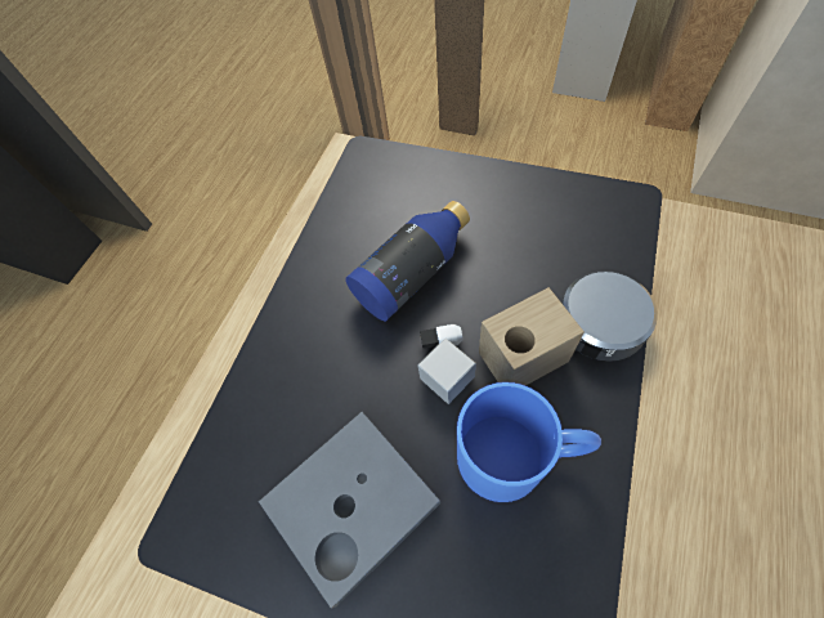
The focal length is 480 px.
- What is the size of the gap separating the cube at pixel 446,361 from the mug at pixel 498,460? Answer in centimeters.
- 2.8 centimetres
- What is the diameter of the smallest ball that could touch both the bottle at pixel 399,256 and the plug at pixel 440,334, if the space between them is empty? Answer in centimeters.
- 3.2 centimetres
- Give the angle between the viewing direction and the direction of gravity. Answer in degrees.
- 29 deg
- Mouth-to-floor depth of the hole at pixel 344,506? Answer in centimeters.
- 1.6 centimetres
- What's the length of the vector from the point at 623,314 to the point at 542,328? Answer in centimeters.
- 9.2 centimetres
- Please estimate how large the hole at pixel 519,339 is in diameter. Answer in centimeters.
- 2.6 centimetres
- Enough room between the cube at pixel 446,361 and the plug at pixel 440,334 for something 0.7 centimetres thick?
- no
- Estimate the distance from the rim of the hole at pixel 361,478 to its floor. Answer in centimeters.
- 0.5 centimetres
